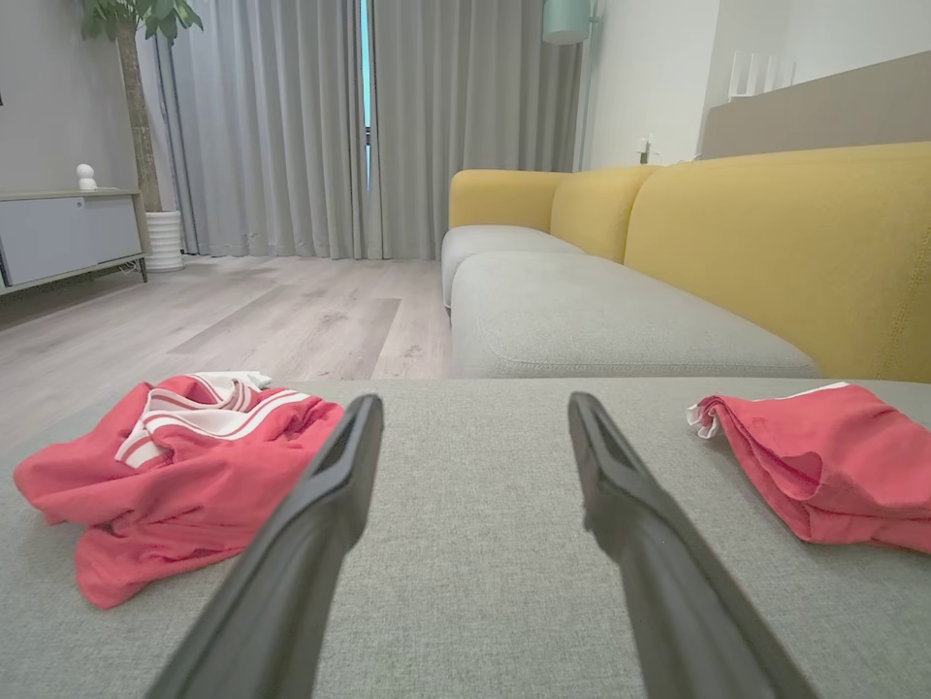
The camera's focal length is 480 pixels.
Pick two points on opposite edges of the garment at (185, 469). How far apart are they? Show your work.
Physical size ≈ 17.2 cm
Endpoints: (82, 534), (307, 395)
Size in the image = sqrt((307 - 82)^2 + (534 - 395)^2) = 264 px
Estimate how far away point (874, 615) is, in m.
0.232
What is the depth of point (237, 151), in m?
3.398
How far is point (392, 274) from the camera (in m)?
3.076
